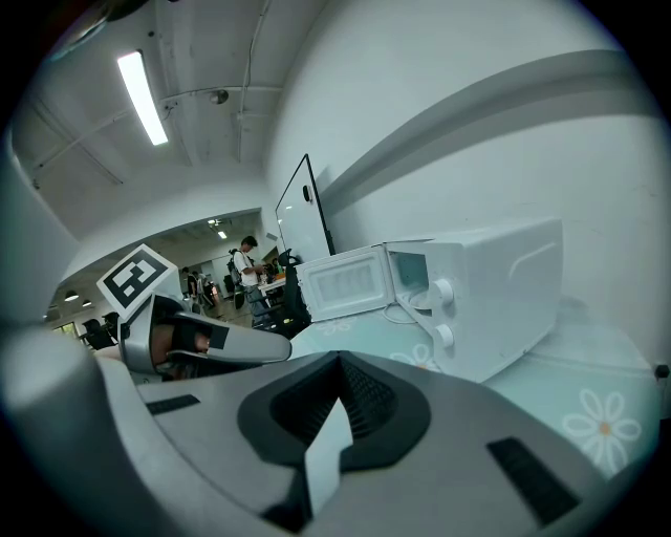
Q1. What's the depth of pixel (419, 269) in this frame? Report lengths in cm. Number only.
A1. 59.1

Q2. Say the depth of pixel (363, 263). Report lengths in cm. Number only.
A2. 59.7

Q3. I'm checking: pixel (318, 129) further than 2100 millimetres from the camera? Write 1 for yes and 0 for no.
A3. 0

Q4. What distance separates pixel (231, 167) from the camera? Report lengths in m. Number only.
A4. 2.285

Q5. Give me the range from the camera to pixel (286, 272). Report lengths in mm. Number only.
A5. 1712

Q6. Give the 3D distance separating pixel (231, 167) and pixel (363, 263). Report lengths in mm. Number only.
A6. 3259

